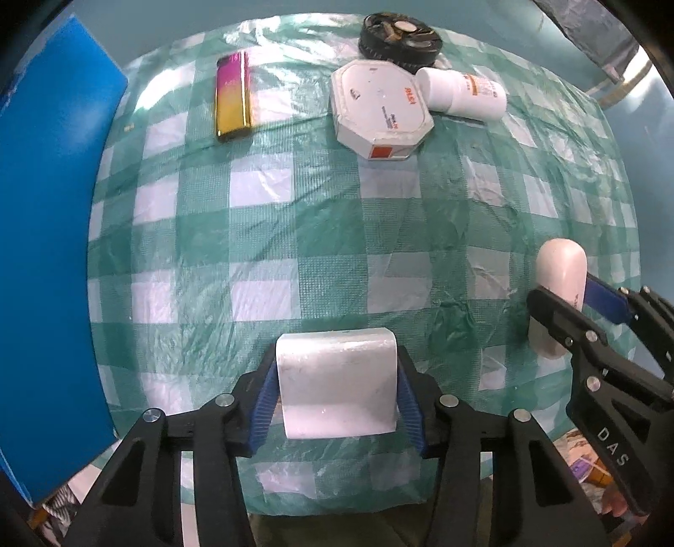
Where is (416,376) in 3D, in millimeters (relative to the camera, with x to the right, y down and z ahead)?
(31, 36, 91)

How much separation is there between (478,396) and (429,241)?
9.8cm

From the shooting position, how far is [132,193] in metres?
0.120

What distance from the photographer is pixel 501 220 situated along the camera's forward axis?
0.435 ft

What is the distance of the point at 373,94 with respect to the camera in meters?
0.109

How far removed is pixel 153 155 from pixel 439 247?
185 mm

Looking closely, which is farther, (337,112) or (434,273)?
(434,273)

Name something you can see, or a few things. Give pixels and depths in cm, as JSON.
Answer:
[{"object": "pale grey rectangular block", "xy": [337, 387], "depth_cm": 10.2}, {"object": "pink-to-gold lighter", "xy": [233, 96], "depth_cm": 11.5}]

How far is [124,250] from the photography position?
11.9cm

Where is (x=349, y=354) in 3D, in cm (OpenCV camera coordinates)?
(0.6, 2.9, 10.2)

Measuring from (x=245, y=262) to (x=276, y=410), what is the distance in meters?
0.078

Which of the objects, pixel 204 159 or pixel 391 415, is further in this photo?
pixel 204 159

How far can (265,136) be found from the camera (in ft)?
0.411

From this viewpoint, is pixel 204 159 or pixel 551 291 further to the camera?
pixel 204 159

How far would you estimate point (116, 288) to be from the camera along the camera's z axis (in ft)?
0.388

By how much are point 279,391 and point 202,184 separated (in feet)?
0.379

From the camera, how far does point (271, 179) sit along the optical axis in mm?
125

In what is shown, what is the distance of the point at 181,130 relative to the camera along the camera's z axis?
12.2cm
